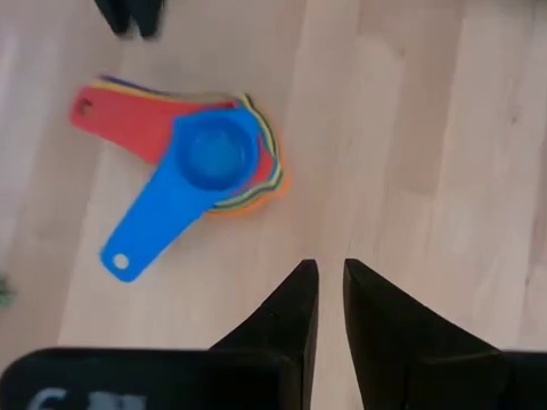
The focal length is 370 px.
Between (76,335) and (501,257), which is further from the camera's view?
(501,257)

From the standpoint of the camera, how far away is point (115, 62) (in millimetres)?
312

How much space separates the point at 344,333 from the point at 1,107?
33.1cm

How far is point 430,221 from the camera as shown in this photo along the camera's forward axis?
31.4cm

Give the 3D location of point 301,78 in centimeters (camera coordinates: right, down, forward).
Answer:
(2.5, -11.0, 31.9)

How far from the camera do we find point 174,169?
23.5 cm

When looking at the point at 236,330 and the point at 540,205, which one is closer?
the point at 236,330

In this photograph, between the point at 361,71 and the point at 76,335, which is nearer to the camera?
the point at 76,335

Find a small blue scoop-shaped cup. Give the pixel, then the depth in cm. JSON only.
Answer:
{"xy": [211, 154], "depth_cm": 24.3}

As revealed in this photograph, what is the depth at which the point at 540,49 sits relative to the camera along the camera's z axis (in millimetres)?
333

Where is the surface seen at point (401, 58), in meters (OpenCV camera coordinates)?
(0.115, -0.131, 0.325)

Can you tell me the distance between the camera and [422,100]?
323 mm

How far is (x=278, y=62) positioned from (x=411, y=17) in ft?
0.428

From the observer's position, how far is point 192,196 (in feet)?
0.767

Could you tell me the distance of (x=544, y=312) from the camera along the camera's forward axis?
1.024 feet

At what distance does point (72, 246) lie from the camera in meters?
0.297

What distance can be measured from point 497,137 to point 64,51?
38.0cm

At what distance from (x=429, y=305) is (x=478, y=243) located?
71mm
